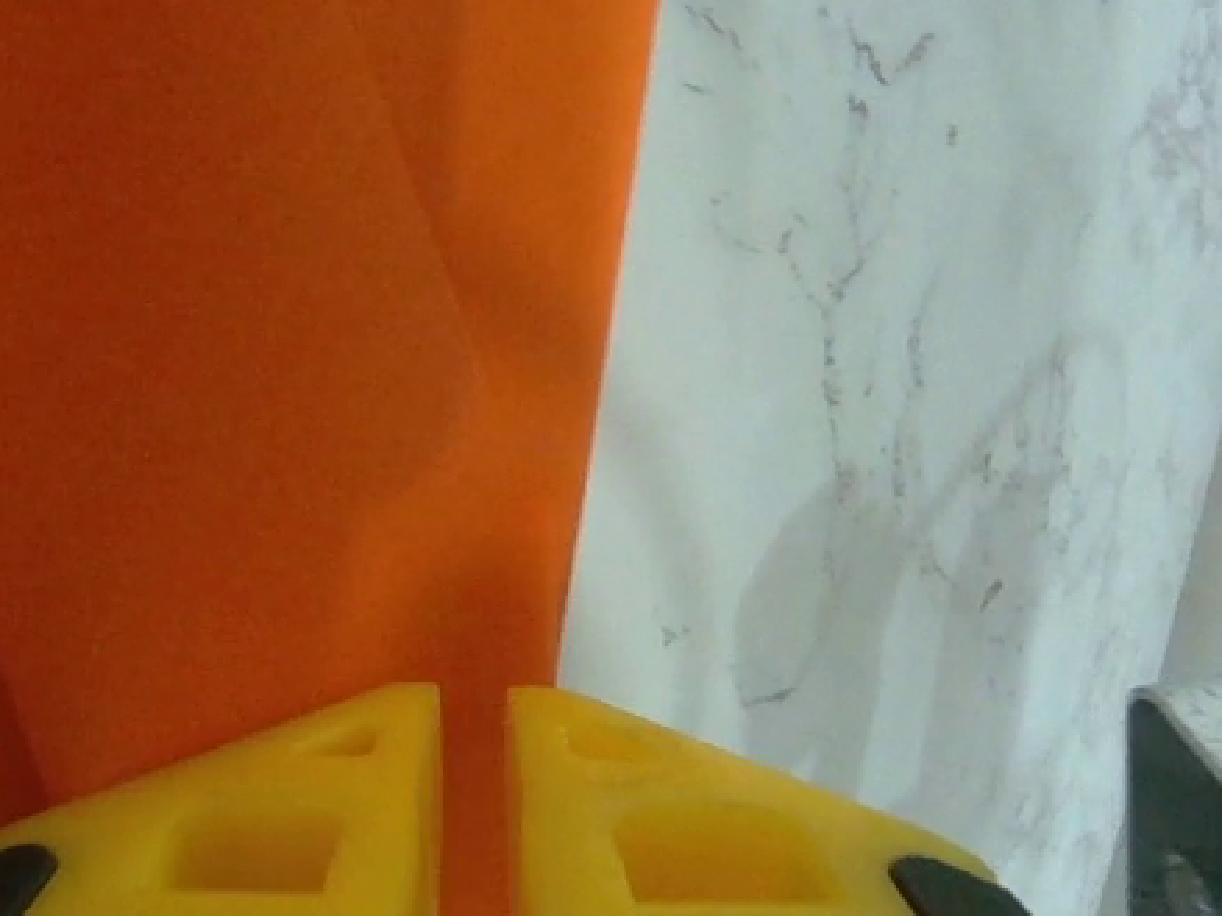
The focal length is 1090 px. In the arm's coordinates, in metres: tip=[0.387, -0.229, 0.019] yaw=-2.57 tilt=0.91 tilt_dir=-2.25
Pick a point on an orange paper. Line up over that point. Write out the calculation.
Orange paper: pixel (135, 299)
Going straight down, the gripper lands at: (456, 735)
Offset right in the image ≈ -0.026 m
Offset up in the image ≈ 0.042 m
Image right, in the arm's axes = (cos(yaw), sin(yaw)) = (cos(-2.57), sin(-2.57)) = (-0.841, -0.541)
Image up, in the arm's axes = (-sin(yaw), cos(yaw)) = (0.541, -0.841)
Move = offset right × image right + offset up × image up = -0.026 × (-0.841, -0.541) + 0.042 × (0.541, -0.841) = (0.045, -0.021) m
New position = tip + move = (0.387, -0.229) + (0.045, -0.021) = (0.432, -0.250) m
Length of the move = √(0.045² + (-0.021)²) = 0.050 m
Lined up to begin with (within 0.02 m)? 0.050 ≥ 0.02, so no
